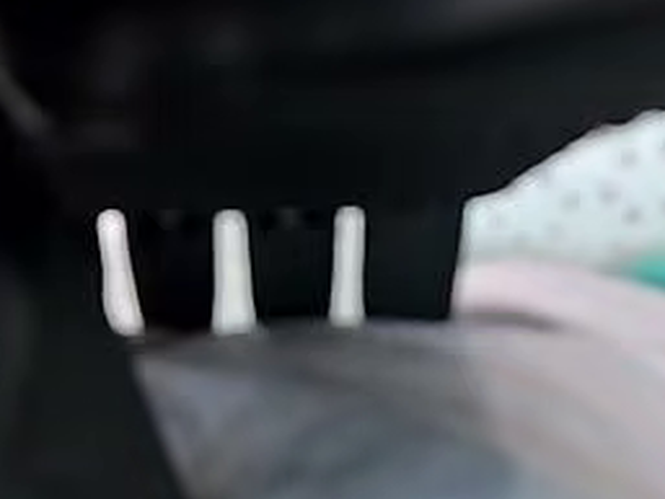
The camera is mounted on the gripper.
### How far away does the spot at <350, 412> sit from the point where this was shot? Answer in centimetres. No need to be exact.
8 centimetres.

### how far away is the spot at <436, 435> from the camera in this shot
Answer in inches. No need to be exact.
3 inches.

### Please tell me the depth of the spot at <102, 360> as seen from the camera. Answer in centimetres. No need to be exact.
6 centimetres.

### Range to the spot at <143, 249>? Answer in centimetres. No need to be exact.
10 centimetres.

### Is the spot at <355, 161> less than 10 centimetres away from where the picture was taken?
Yes.

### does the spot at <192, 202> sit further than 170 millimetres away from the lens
No.

